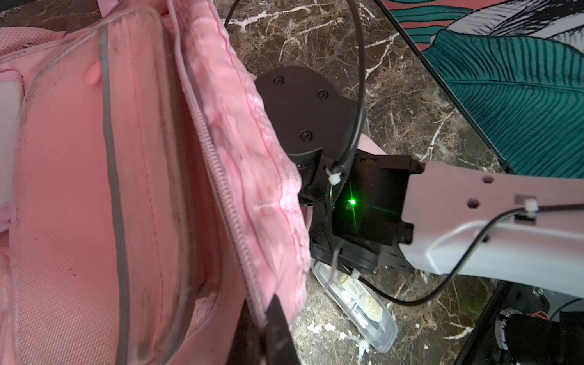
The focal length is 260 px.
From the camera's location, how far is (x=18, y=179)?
0.170 m

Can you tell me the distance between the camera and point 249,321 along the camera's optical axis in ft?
0.269

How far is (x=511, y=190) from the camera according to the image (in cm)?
16.4

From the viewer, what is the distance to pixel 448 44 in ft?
1.835

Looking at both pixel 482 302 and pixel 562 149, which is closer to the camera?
pixel 482 302

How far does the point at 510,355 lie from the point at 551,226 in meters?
0.404

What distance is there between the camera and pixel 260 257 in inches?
3.39

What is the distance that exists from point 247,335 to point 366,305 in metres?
0.325

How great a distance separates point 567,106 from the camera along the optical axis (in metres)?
0.501

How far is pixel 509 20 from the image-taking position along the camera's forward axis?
0.477 metres

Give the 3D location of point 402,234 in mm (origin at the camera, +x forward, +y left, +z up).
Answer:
(182, -69, -30)

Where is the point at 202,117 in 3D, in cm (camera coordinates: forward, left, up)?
(9.9, 3.6, 2.4)

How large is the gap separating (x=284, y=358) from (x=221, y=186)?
4.9 centimetres

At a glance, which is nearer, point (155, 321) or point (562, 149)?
point (155, 321)

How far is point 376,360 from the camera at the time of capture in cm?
37.7

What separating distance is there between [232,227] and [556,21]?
2.008ft

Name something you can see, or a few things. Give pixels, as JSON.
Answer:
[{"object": "clear plastic case", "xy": [361, 306]}]

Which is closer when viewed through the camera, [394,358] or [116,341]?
[116,341]
